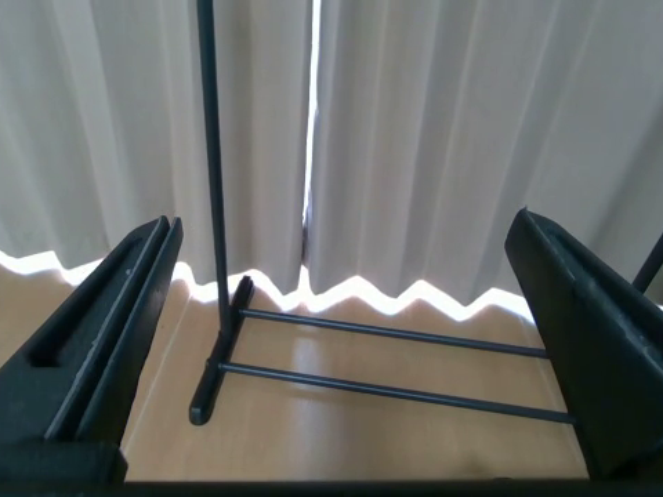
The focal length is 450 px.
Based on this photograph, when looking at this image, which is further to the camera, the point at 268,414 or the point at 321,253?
the point at 321,253

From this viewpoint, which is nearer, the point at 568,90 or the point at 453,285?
the point at 568,90

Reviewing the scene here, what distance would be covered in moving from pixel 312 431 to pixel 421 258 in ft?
1.512

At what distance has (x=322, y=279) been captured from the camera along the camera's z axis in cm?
108.9

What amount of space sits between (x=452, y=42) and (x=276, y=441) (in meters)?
0.772

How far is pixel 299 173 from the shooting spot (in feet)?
3.032

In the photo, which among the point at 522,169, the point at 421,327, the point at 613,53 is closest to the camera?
the point at 613,53

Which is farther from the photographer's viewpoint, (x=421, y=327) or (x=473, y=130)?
(x=421, y=327)

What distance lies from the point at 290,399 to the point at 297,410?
0.091 feet

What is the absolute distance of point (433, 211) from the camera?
3.259 feet

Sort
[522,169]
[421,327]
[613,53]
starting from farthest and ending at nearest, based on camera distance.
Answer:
[421,327] → [522,169] → [613,53]

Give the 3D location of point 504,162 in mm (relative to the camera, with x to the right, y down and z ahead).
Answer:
(333, -168, 892)

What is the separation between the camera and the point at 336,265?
1081mm

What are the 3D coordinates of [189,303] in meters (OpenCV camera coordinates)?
(-0.345, 0.131, 1.079)

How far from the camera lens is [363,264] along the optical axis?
43.05 inches

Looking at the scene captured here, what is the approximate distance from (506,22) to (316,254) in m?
0.579

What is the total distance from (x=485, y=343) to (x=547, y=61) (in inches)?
23.13

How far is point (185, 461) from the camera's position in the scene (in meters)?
0.784

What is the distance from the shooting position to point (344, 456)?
0.818 metres

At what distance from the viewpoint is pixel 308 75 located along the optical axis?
0.807 meters

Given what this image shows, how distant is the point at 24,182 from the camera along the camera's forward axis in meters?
0.984

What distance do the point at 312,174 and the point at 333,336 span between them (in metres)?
0.369

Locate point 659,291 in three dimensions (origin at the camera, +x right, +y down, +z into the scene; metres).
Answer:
(0.768, 0.102, 1.094)
